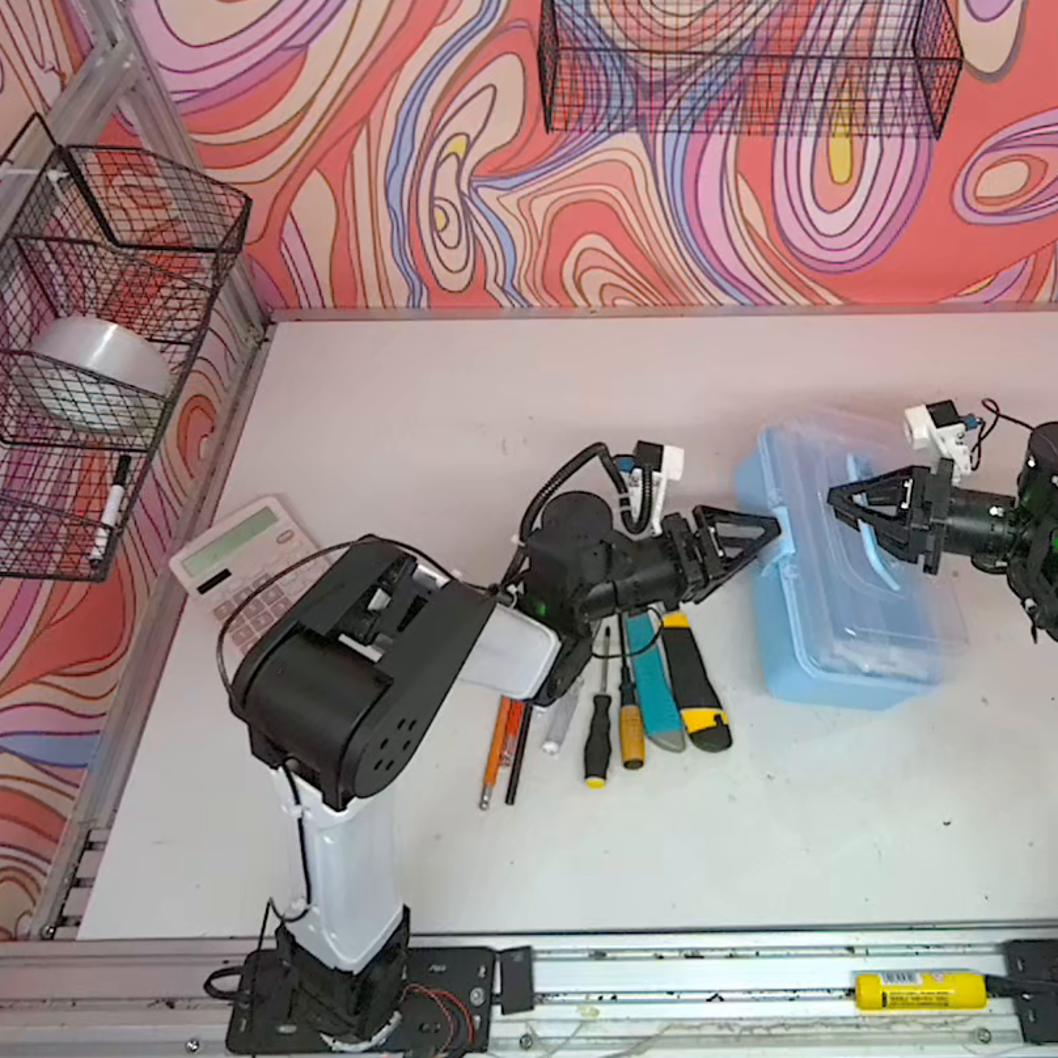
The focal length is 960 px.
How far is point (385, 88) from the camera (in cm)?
104.4
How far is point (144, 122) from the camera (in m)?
1.023
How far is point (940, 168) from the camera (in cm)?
113.4
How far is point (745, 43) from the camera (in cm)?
101.2
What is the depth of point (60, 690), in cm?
87.4
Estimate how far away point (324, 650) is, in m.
0.527
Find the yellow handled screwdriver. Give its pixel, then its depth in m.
(633, 726), 0.874 m
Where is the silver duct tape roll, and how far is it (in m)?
(113, 379), 0.714 m
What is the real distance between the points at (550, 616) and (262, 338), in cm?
68.4
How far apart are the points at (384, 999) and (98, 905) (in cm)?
31.7
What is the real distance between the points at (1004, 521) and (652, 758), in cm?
37.7
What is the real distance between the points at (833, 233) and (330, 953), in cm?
91.9
